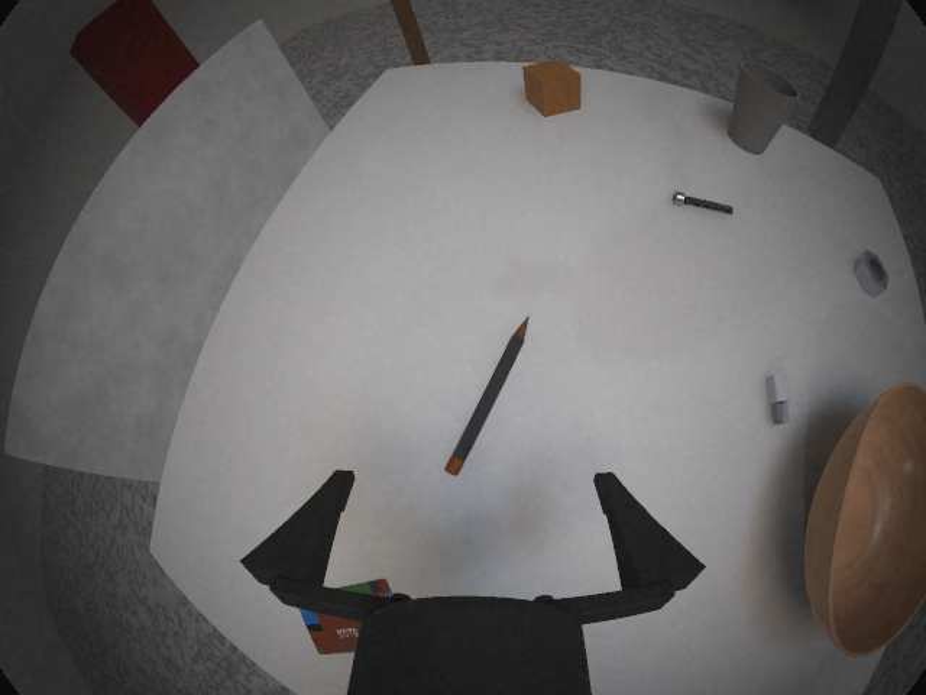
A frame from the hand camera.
Input: Relative move from jaws to the cup?
Output: 11 inches to the right, 9 inches up and 8 inches forward in the hand's frame.
Input: Relative move from jaws to the bolt?
Output: 7 inches to the right, 4 inches up and 7 inches forward in the hand's frame.
Input: Relative move from jaws to the cube?
Output: 3 inches to the right, 8 inches up and 11 inches forward in the hand's frame.
Input: Relative move from jaws to the point at x=826, y=448?
Output: 11 inches to the right, 1 inch down and 1 inch forward in the hand's frame.
Input: Is the plug leftward or rightward of the gripper?
Output: From what I can see, right.
Input: If the hand keeps moving straight where it points, how far until the fingertips are level with the pencil?
Output: Roughly 3 inches ahead of the tips.
Input: 0.8 inches forward along the gripper axis — would that still leave it short of the plug? Yes or no?
Output: yes
